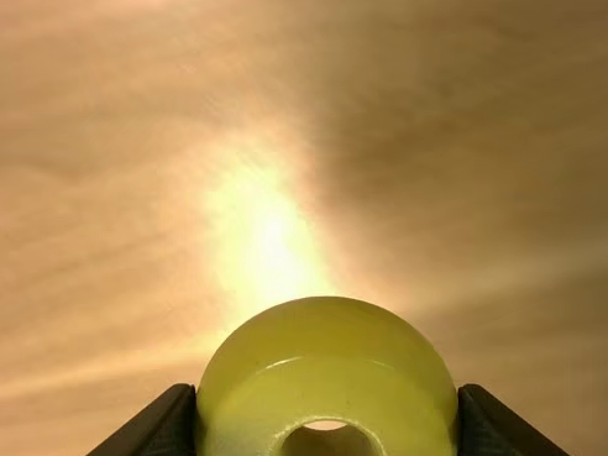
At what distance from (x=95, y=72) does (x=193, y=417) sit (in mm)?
145

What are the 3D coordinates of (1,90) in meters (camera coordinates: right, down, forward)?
(-0.111, -0.050, 0.181)

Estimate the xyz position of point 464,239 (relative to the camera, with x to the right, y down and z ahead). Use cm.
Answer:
(6.0, 0.4, 18.0)

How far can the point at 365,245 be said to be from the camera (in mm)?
185

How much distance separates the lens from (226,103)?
0.573 feet

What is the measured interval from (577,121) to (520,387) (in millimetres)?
109

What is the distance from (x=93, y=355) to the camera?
0.213 metres

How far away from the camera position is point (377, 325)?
82 millimetres

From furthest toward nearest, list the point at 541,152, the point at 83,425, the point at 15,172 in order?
1. the point at 83,425
2. the point at 15,172
3. the point at 541,152

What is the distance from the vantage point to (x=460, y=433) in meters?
0.068

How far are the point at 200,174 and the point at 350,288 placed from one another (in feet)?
0.237

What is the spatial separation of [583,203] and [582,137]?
2.4 cm

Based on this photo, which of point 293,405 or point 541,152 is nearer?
point 293,405

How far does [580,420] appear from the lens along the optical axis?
19.8 centimetres

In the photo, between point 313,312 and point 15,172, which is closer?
point 313,312

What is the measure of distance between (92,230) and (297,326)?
141 millimetres

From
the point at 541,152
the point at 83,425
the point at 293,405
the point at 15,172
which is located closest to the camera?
the point at 293,405

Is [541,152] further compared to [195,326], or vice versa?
[195,326]

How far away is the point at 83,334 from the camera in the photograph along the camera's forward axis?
210mm

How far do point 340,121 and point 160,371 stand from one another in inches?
5.20

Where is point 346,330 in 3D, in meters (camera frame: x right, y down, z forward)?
(0.007, 0.017, 0.080)

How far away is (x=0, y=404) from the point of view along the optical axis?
0.226m

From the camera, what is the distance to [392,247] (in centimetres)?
18.4
